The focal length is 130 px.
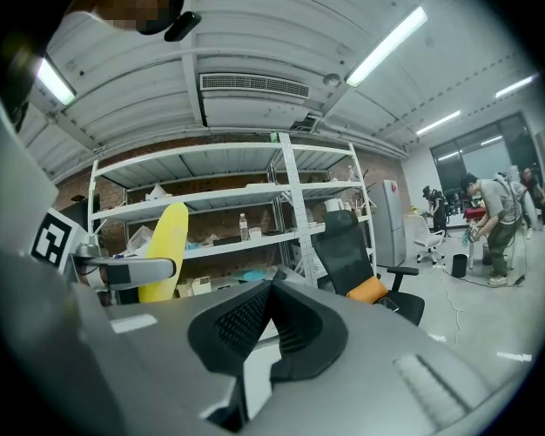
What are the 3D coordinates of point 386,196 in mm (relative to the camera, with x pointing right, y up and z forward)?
(1807, 345, 1698)

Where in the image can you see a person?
(496,231)

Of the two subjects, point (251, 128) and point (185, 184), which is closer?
point (185, 184)

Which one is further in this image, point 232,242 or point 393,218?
point 393,218

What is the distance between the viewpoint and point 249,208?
5.426ft

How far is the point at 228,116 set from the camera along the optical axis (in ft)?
4.50

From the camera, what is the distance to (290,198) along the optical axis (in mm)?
1250

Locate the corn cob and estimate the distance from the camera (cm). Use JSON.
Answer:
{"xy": [163, 252], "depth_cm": 14.0}

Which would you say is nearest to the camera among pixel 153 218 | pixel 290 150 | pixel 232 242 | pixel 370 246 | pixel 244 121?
pixel 232 242

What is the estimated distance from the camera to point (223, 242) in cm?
97.1

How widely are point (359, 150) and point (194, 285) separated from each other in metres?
3.68

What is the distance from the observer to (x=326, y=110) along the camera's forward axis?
62.74 inches

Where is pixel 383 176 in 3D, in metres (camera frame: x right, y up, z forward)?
(2.765, 1.041, 2.626)

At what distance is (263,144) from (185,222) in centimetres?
112.1

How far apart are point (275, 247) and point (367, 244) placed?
173.3cm

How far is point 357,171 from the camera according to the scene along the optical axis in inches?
55.89

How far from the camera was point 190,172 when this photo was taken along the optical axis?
1299mm

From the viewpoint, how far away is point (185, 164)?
44.80 inches

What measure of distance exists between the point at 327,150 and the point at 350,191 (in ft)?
3.69
